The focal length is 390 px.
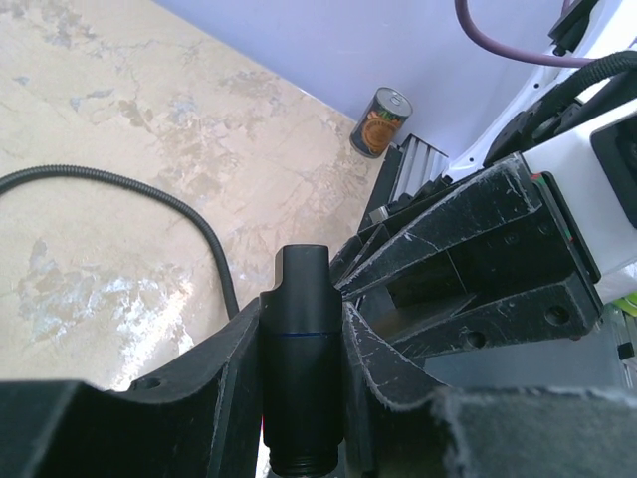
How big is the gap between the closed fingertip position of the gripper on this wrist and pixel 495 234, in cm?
8.6

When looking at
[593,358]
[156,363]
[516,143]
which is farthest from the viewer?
[593,358]

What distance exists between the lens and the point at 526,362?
0.609 m

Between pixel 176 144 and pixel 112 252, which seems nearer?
pixel 112 252

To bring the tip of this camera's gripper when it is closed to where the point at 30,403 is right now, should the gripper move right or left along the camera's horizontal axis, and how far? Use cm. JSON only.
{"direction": "left", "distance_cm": 1.6}

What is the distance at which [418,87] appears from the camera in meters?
0.761

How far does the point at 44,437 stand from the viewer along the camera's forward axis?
0.030 metres

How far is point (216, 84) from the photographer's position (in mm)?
691

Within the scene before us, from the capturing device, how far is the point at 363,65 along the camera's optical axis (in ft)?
2.507

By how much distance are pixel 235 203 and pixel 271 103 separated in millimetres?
261

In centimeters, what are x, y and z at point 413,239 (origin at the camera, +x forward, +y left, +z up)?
(16.1, -3.7, 0.1)

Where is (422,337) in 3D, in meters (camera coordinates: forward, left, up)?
(0.162, -0.041, -0.040)

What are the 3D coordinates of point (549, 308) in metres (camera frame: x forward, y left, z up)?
(0.144, -0.084, -0.025)

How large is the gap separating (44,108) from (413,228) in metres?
0.579

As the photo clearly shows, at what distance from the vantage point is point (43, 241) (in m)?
0.427

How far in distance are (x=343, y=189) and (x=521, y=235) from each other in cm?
52.8

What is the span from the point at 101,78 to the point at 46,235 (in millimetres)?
294

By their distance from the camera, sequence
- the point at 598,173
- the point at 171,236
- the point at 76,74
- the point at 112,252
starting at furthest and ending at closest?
the point at 76,74
the point at 171,236
the point at 112,252
the point at 598,173

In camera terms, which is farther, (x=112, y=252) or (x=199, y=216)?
(x=199, y=216)

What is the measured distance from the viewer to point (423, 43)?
702 mm

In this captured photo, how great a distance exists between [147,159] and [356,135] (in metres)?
0.375

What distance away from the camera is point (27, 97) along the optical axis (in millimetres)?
520

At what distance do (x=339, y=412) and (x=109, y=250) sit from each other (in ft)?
1.413

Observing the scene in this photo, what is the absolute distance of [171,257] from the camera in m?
0.479

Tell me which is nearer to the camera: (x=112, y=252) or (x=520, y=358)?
(x=112, y=252)

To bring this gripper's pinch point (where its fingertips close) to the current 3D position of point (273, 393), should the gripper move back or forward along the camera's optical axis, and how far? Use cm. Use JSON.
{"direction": "back", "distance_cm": 4.1}

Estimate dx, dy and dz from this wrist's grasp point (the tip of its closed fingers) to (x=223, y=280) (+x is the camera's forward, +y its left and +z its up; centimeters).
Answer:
(33.8, 11.9, -2.3)
